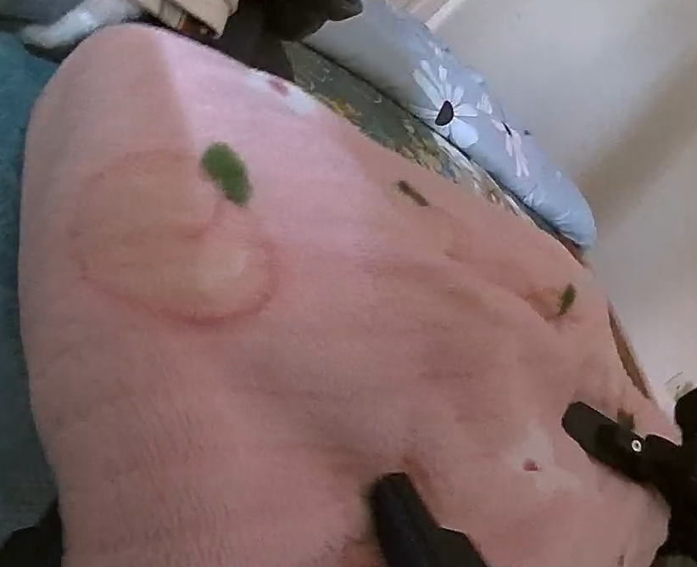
The spot at column 7, row 267 or the spot at column 622, row 14, farther from camera? the spot at column 622, row 14
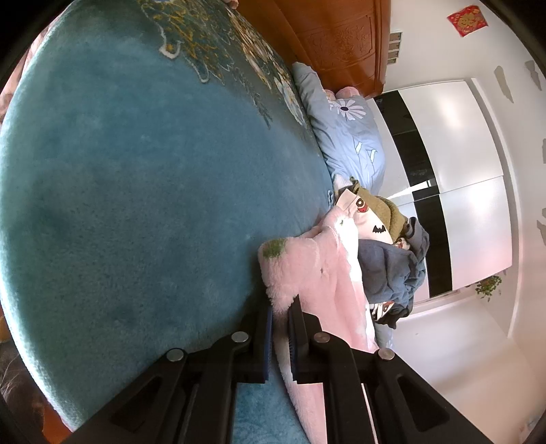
The spot at column 304, row 185 or the spot at column 413, row 157, farther from camera? the spot at column 413, row 157
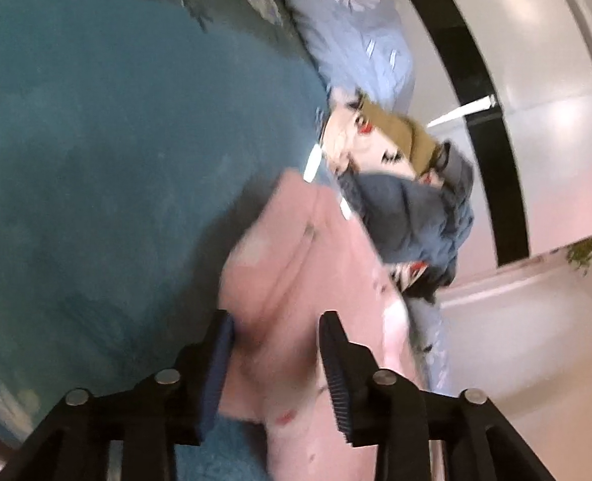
The spot at column 296, row 13 or the spot at column 251, row 97, farther from camera? the spot at column 296, row 13
